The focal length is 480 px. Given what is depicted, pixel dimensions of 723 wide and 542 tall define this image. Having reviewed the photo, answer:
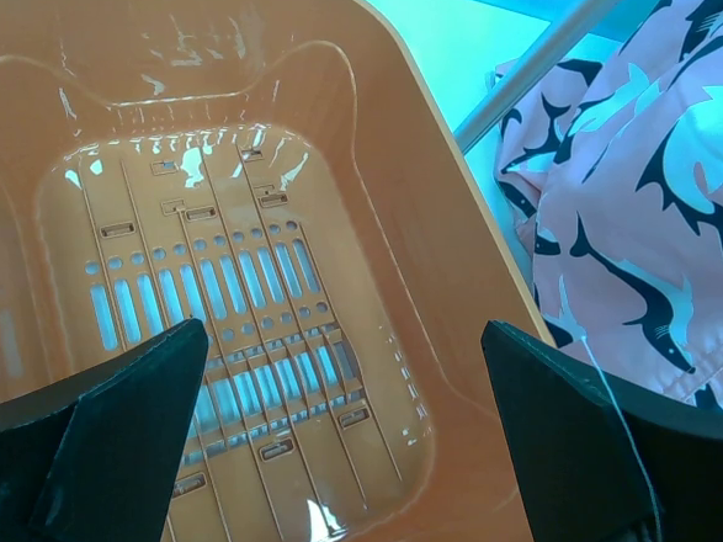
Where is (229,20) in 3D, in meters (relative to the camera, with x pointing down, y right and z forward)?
(-0.177, -0.093, 0.334)

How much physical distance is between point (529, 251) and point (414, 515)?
26.1cm

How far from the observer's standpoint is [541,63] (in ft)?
1.19

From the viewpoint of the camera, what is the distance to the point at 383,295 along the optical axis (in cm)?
41.1

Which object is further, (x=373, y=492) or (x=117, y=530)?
(x=373, y=492)

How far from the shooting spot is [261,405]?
35.0 cm

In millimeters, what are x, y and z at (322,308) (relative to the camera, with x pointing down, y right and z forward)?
(31, -33, 395)

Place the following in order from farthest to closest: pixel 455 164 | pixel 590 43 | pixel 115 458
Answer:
pixel 590 43, pixel 455 164, pixel 115 458

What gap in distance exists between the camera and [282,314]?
0.38 meters

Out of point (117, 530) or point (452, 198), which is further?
point (452, 198)

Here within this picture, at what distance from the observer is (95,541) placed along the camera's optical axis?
0.09 metres

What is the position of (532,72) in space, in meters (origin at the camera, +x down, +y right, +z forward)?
(-0.153, 0.132, 0.370)

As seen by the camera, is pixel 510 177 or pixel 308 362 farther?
pixel 510 177

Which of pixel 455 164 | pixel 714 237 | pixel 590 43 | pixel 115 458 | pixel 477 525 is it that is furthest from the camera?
pixel 590 43

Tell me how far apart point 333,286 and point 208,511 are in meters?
0.19

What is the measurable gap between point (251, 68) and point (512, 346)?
0.33 meters

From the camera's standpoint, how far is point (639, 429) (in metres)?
0.07

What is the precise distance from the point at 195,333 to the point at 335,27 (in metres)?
0.29

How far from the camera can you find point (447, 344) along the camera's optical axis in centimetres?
34.6

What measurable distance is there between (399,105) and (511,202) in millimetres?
221

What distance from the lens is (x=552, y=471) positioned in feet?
0.34

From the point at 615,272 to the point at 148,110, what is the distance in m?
0.36

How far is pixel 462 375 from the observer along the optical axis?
0.34m
